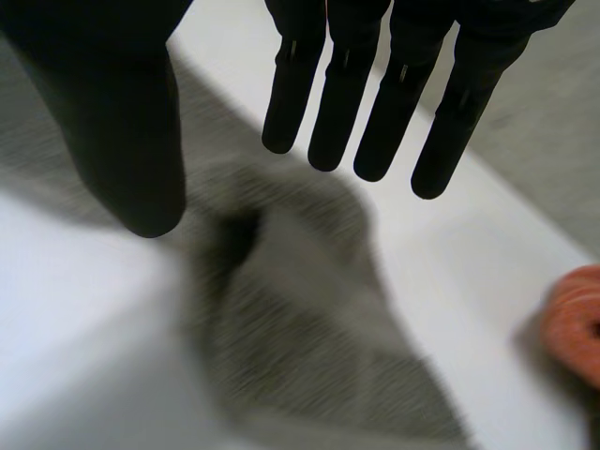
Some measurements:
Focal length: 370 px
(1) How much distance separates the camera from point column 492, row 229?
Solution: roughly 48.2 cm
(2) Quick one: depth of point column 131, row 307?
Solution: roughly 23.2 cm
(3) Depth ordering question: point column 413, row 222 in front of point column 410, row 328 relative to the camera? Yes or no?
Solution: no
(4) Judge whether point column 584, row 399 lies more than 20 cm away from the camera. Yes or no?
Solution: yes
